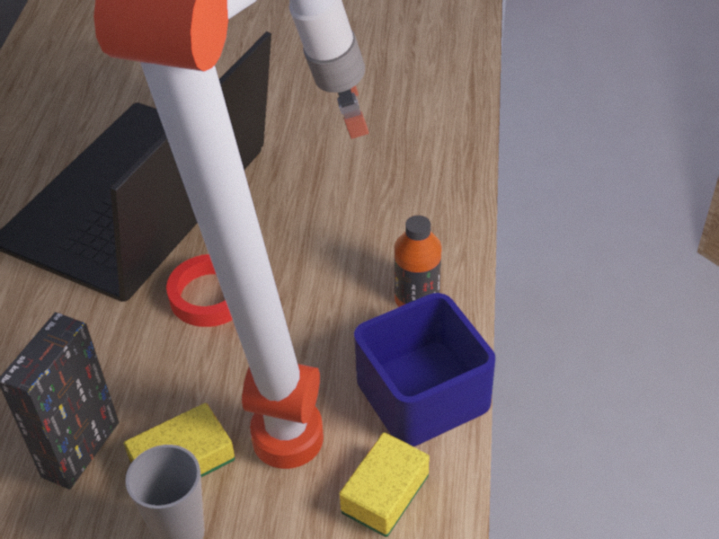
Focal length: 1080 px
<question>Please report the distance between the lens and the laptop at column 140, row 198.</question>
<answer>4.2 ft</answer>
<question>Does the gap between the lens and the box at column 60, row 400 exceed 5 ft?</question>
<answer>no</answer>
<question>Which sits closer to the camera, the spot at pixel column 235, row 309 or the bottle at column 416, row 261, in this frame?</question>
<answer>the spot at pixel column 235, row 309</answer>
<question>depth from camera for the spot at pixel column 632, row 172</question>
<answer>9.4 ft</answer>
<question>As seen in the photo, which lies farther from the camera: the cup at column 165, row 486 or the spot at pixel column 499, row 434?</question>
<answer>the spot at pixel column 499, row 434</answer>
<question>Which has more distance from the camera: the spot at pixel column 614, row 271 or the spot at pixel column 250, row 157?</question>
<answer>the spot at pixel column 614, row 271</answer>
